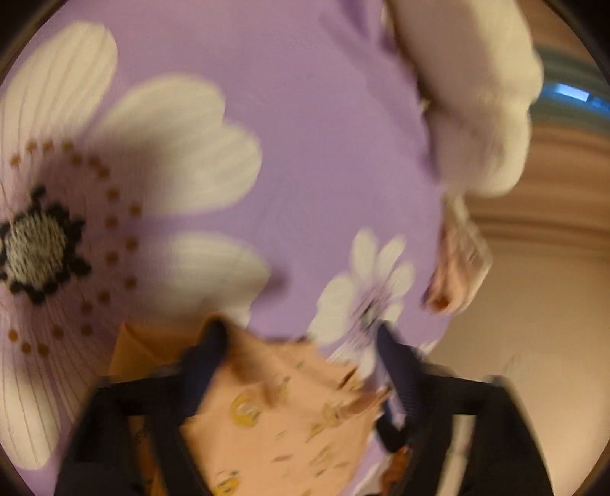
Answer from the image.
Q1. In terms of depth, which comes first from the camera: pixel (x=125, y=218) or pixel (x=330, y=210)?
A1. Pixel (x=125, y=218).

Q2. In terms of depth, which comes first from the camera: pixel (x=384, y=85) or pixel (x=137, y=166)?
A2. Pixel (x=137, y=166).

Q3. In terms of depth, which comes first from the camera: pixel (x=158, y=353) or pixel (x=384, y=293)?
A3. Pixel (x=158, y=353).

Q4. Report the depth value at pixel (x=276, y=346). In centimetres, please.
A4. Around 16.4 cm.

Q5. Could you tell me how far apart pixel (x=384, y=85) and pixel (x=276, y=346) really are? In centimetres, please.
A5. Around 29.0 cm.

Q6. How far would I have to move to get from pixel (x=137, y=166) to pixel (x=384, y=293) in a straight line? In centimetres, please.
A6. Around 34.0 cm.

